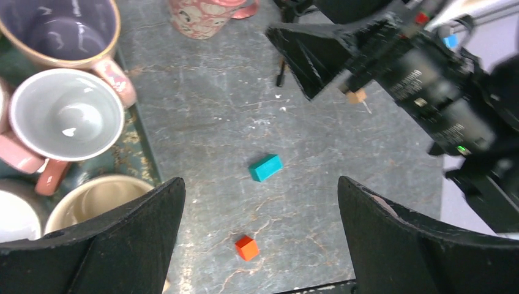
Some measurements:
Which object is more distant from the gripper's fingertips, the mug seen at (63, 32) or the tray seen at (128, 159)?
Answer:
mug
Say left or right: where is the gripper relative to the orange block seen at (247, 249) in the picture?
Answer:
right
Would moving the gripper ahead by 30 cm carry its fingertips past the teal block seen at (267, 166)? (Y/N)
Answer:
Y
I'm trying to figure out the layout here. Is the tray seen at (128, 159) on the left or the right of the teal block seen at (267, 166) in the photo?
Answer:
left
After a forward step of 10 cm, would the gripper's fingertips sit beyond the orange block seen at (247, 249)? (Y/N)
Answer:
Y
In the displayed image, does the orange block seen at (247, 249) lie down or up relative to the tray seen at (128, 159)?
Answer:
down
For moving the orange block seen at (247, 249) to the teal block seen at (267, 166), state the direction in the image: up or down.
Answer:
up
